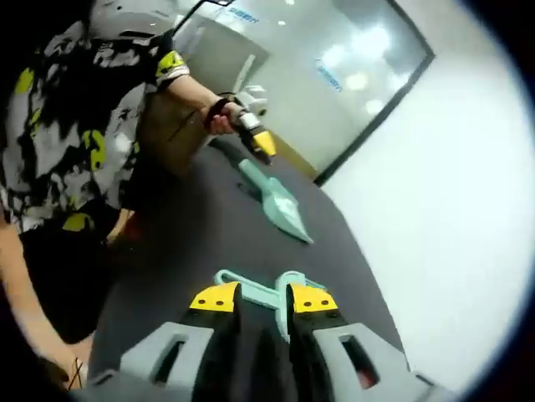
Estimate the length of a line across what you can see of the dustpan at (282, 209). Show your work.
Actual size: about 21.2 cm
Edges: (242, 159), (309, 243)
Size in pixels = sqrt((309 - 242)^2 + (243 - 159)^2) = 107 px
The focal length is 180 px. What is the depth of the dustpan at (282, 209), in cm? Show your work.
Depth = focal length * actual size / size in pixels = 180 * 21.2 / 107 = 35.7 cm
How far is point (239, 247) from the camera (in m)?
0.221
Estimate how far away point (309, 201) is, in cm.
58.5
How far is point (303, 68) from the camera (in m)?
0.781
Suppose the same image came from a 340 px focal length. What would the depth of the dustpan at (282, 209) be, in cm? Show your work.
Depth = focal length * actual size / size in pixels = 340 * 21.2 / 107 = 67.4 cm
